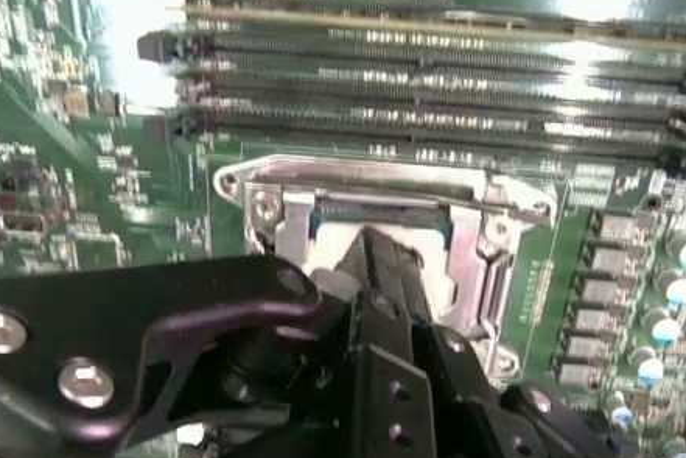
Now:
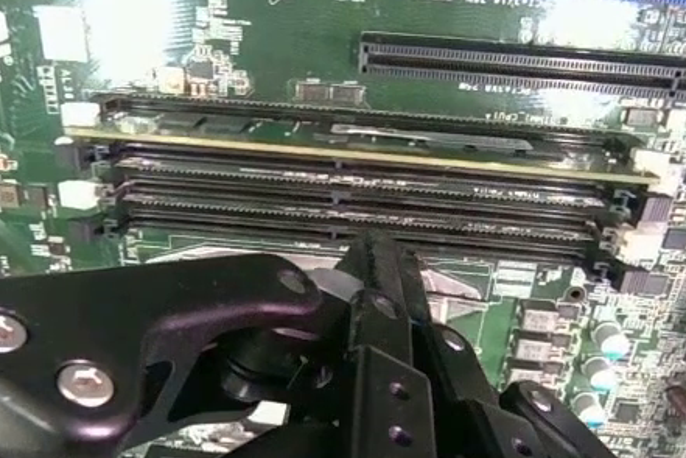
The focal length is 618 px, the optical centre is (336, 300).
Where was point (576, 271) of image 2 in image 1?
[655, 177]
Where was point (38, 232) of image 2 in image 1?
[105, 143]
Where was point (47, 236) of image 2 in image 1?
[114, 146]
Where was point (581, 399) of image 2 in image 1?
[651, 315]
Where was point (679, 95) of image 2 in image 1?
out of view
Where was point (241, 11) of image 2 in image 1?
out of view
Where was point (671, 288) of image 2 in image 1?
out of view
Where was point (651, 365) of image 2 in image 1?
out of view
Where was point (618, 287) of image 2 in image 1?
out of view
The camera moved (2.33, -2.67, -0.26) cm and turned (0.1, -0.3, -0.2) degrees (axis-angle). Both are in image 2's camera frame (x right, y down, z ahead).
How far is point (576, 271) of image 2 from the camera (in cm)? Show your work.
In image 1: (655, 177)
Lens distortion: small
With the camera's turn undone = (655, 177) rotated by (-0.1, 0.3, 0.2) degrees = (659, 179)
Shift in y = 179 − 271 = -92 px
Pixels from centre = 179 − 300 = -121 px
Depth = (focal length × move down − pixels from centre × move ahead) / shift = (618 × (-2.67) − (-121) × (-0.26)) / (-92) = (-1650.06 − 31.46) / (-92) = -1681.52 / (-92) = 18.3 cm
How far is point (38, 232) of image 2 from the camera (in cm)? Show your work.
In image 1: (105, 143)
Lens distortion: small
With the camera's turn undone = (105, 143) rotated by (-0.1, 0.3, 0.2) degrees = (109, 144)
Shift in y = 144 − 232 = -88 px
Pixels from centre = 144 − 300 = -156 px
Depth = (focal length × move down − pixels from centre × move ahead) / shift = (618 × (-2.67) − (-156) × (-0.26)) / (-88) = (-1650.06 − 40.56) / (-88) = -1690.62 / (-88) = 19.2 cm
